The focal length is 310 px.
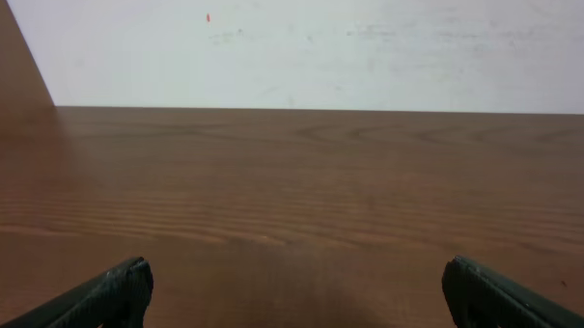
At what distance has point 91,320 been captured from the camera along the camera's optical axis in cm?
7.0

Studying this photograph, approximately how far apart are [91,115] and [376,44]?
54.7 cm

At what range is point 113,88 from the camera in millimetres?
616

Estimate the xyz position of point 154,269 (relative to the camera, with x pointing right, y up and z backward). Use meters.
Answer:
(-0.129, -0.100, -0.297)

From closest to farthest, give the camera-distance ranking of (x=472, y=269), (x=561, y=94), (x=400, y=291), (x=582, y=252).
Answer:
1. (x=472, y=269)
2. (x=400, y=291)
3. (x=582, y=252)
4. (x=561, y=94)

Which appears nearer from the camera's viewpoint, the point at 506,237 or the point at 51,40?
the point at 506,237

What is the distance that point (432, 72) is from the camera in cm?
55.9

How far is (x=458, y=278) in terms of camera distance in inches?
3.47

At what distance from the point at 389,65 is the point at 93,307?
1.880ft

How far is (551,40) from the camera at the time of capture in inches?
20.35

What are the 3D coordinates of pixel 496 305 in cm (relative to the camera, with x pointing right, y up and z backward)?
(4.8, -3.3, -7.1)

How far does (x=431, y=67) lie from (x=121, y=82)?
583 mm

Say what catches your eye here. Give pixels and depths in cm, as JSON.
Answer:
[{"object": "white wall", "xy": [375, 47], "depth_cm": 54.3}, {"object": "brown worktop", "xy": [307, 191], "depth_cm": 39.5}]

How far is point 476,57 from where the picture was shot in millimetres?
540

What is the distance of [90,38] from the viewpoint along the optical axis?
0.57 m

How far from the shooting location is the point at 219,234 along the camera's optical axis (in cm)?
33.5

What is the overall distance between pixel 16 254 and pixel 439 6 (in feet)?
2.13

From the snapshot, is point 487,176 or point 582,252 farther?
point 487,176
